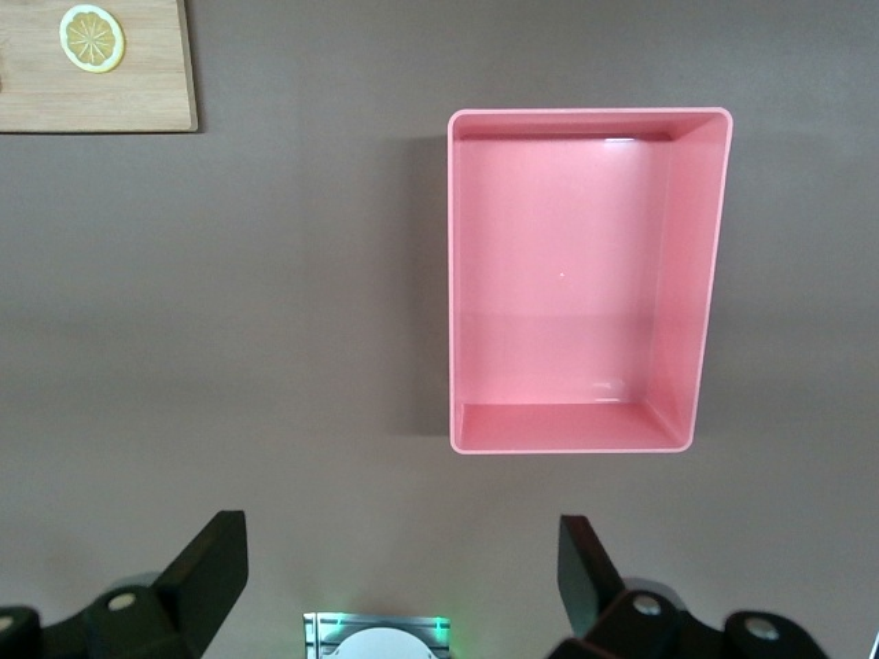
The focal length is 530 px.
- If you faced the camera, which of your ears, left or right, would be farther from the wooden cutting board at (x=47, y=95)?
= left
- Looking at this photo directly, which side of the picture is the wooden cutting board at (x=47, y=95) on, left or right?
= left
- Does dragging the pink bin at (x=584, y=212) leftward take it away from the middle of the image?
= no
